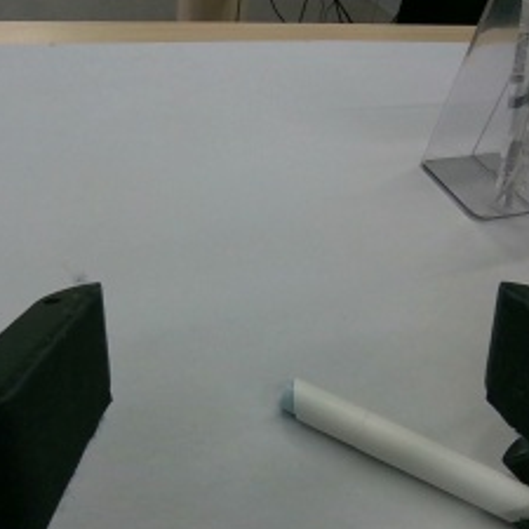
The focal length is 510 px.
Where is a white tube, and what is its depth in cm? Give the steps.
Pixel: (429, 461)
Edges: (418, 479), (435, 443)
Size in pixels = sqrt((435 - 418)**2 + (479 - 443)**2) = 40 px
Actual size ~ 1.3 cm
Distance = focal length * actual size / size in pixels = 510 * 1.3 / 40 = 16.6 cm
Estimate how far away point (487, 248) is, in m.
0.262
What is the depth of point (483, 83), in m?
0.256
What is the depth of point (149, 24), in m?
0.461
